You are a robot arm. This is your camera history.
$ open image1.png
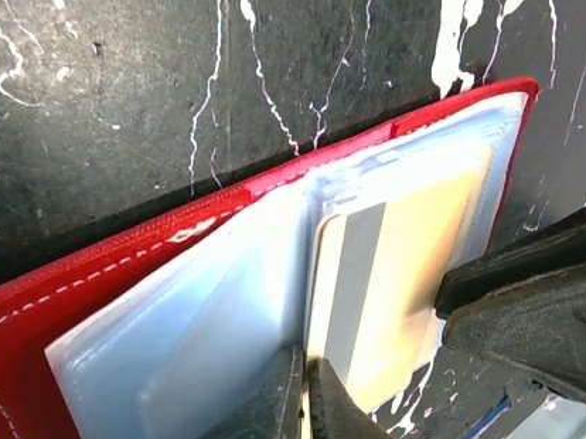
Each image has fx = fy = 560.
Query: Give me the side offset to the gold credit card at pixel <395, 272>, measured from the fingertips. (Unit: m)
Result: 0.024 right
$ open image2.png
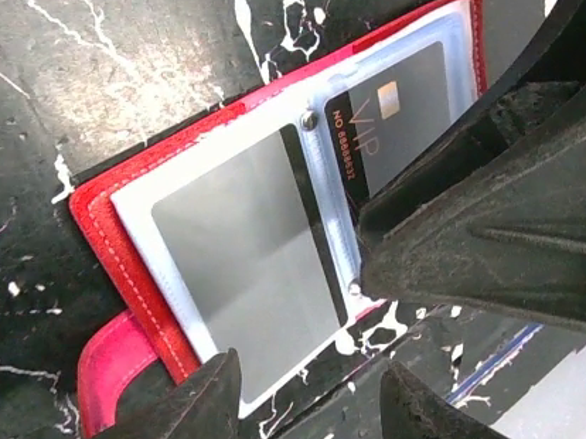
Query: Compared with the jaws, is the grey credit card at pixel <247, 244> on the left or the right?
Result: left
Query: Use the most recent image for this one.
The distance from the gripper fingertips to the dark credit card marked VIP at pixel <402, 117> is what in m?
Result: 0.099
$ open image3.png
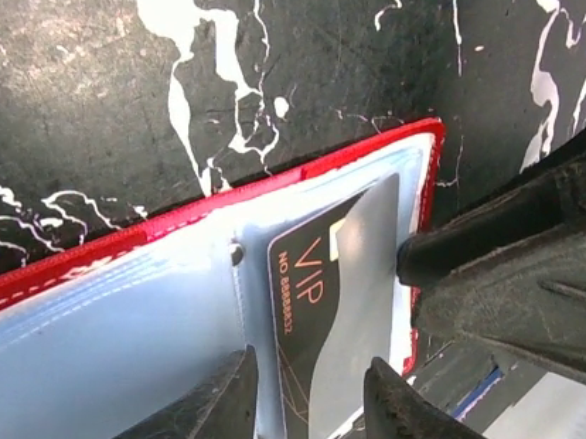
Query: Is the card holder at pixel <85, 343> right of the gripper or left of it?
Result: left
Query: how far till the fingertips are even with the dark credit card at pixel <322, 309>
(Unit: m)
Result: 0.022
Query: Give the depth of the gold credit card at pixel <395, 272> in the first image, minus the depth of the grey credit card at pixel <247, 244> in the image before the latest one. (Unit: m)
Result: -0.024
